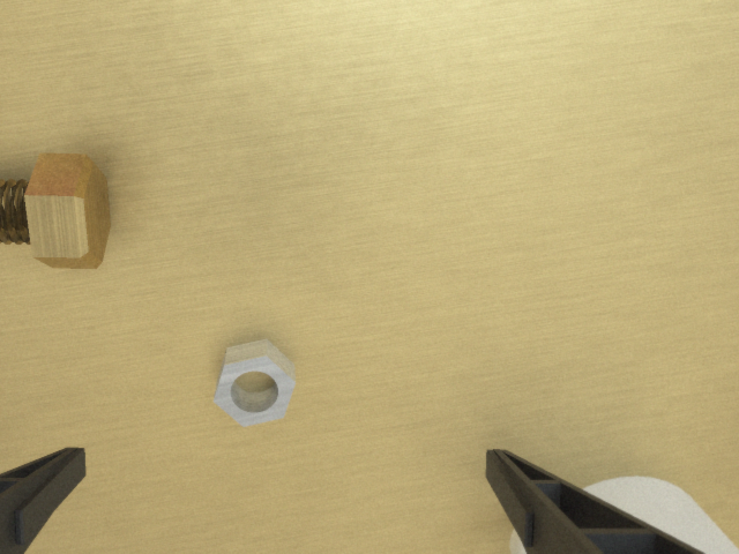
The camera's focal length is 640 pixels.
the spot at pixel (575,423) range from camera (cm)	26.1
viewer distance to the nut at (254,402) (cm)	23.0
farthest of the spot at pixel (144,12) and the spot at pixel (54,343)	spot at pixel (54,343)
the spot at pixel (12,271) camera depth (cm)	20.7
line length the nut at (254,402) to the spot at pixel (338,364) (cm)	3.4
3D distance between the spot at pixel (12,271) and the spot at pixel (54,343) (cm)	2.9
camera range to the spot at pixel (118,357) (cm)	22.3
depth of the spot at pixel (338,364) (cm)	23.7
